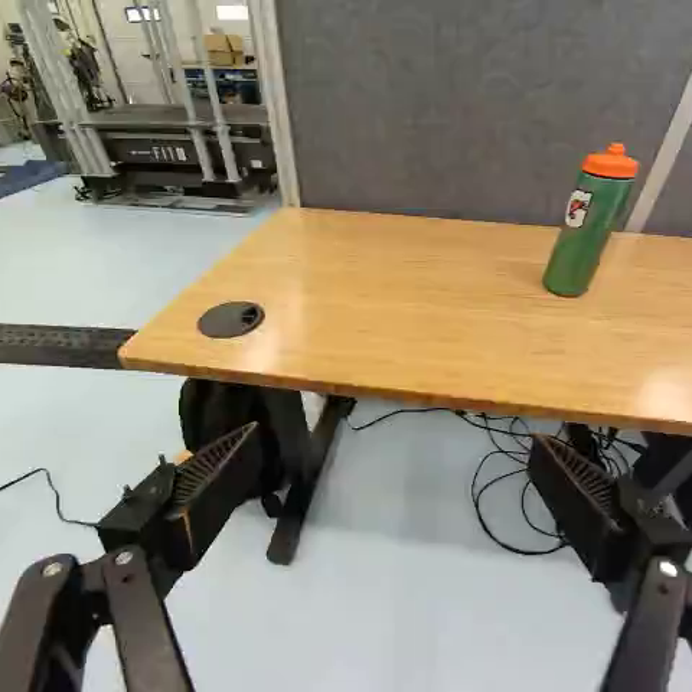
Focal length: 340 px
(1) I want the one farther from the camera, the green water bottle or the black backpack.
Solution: The black backpack
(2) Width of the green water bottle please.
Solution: 67 mm
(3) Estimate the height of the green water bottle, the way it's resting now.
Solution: 204 mm
